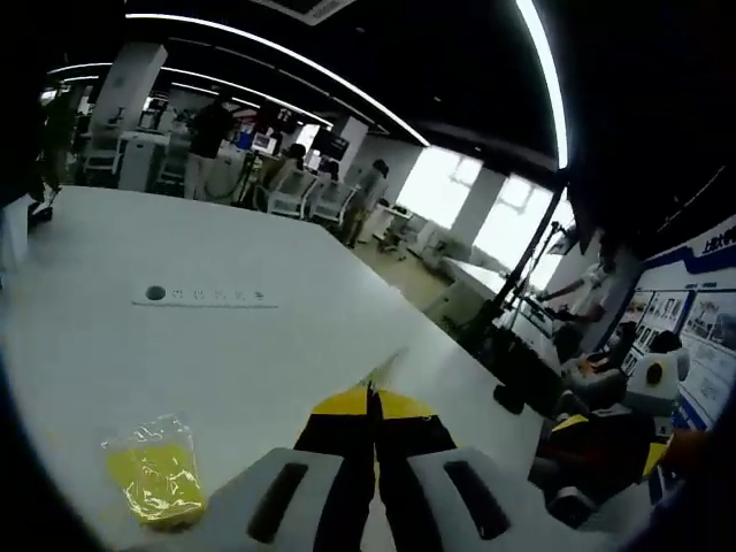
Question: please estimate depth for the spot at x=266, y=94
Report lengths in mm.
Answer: ~4799 mm

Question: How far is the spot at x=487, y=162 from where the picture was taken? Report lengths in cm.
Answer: ~452.3 cm

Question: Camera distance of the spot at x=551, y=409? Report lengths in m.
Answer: ~1.022 m

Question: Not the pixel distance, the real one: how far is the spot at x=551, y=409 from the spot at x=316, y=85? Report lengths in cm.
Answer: ~650.2 cm

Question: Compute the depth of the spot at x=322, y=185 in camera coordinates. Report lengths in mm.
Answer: ~2870 mm

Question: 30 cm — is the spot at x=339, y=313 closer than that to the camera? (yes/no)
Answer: no

